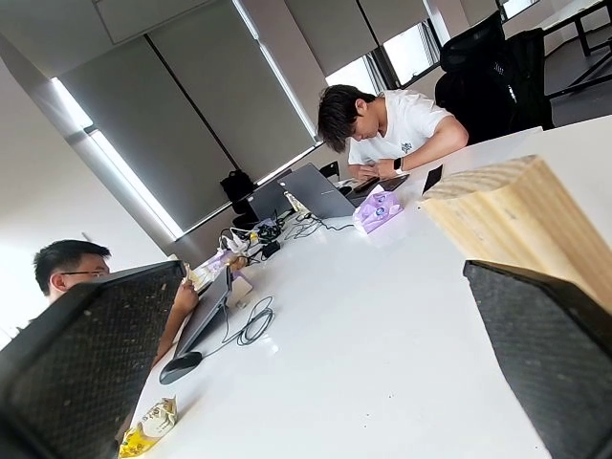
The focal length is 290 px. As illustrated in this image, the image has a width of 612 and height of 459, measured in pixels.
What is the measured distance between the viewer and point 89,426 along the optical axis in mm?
55

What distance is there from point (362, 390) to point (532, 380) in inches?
12.52

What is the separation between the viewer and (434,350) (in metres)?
0.339

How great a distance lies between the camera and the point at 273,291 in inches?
30.60

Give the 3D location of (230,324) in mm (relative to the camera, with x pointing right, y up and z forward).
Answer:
(-220, -197, 748)

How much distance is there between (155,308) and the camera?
0.253 ft

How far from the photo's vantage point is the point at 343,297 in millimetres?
553

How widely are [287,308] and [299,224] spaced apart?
680mm

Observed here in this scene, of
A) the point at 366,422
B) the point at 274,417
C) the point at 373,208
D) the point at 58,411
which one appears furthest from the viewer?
the point at 373,208

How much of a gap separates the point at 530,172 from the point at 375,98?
119.7cm

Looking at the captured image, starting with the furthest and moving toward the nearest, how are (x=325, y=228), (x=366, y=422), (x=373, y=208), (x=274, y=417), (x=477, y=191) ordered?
(x=325, y=228) → (x=373, y=208) → (x=274, y=417) → (x=366, y=422) → (x=477, y=191)

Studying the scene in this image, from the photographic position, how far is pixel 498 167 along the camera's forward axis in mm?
93

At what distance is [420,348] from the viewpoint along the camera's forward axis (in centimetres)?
35.4

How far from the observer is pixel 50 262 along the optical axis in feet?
2.835

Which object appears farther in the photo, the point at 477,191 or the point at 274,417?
the point at 274,417

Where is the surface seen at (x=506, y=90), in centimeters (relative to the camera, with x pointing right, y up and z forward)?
(78.7, 65.7, 120.5)

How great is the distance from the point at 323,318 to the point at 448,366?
0.251 m

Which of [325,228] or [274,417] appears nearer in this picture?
[274,417]

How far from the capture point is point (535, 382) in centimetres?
6.2

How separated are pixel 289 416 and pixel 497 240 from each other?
36.8cm

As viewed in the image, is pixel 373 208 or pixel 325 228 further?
pixel 325 228

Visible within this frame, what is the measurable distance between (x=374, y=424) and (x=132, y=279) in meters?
0.310

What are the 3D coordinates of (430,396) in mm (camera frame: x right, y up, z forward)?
(116, -150, 295)
